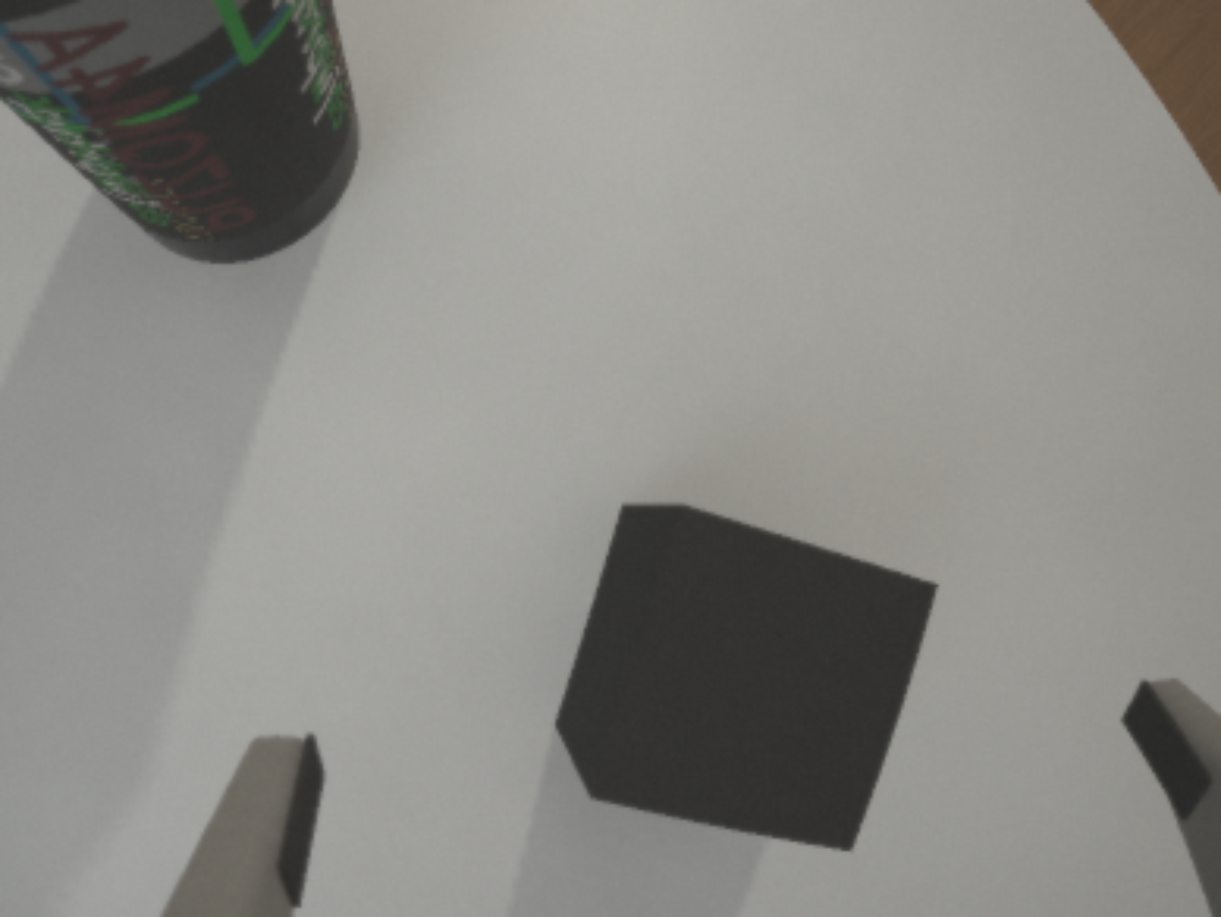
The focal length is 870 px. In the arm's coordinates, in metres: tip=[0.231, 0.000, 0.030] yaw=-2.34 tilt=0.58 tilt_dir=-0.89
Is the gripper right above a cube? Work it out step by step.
Cube: at (739, 676)
Spot straight below the gripper: (685, 678)
Offset right in the picture ≈ 0.007 m
Offset up in the picture ≈ 0.000 m
Picture right, in the arm's axes = (cos(yaw), sin(yaw)) = (cos(-2.34), sin(-2.34)) = (-0.696, -0.718)
Picture up, in the arm's axes = (-sin(yaw), cos(yaw)) = (0.718, -0.696)
Move = offset right × picture right + offset up × picture up = 0.007 × (-0.696, -0.718) + 0.000 × (0.718, -0.696) = (-0.005, -0.005) m
Target = tip + move = (0.231, 0.000) + (-0.005, -0.005) = (0.226, -0.005) m
Length of the move = √((-0.005)² + (-0.005)²) = 0.007 m
Lined up (within 0.02 m)? 0.007 < 0.02, so yes
